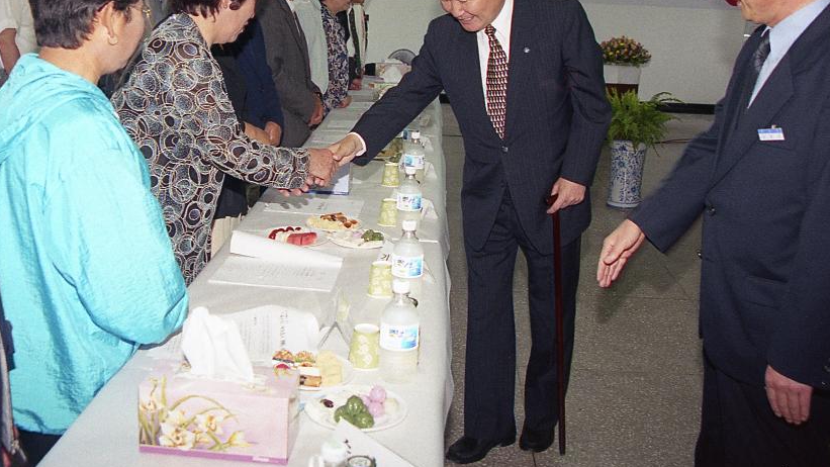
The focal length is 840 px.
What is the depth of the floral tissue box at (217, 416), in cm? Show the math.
Edges: (137, 407), (296, 419)
Actual size: about 23.8 cm
Size in pixels = sqrt((296 - 137)^2 + (419 - 407)^2) = 159 px
Distance = focal length * actual size / size in pixels = 840 * 23.8 / 159 = 125.7 cm
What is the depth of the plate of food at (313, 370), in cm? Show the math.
Edges: (272, 366), (344, 371)
Actual size: about 12.7 cm
Size in pixels = sqrt((344 - 272)^2 + (371 - 366)^2) = 72 px
Distance = focal length * actual size / size in pixels = 840 * 12.7 / 72 = 148.2 cm
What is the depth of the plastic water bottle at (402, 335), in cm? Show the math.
Edges: (400, 278), (397, 380)
Actual size: about 19.1 cm
Size in pixels = sqrt((400 - 397)^2 + (380 - 278)^2) = 102 px
Distance = focal length * actual size / size in pixels = 840 * 19.1 / 102 = 157.3 cm
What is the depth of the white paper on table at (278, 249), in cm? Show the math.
Edges: (229, 241), (341, 266)
Actual size: about 29.9 cm
Size in pixels = sqrt((341 - 229)^2 + (266 - 241)^2) = 115 px
Distance = focal length * actual size / size in pixels = 840 * 29.9 / 115 = 218.4 cm
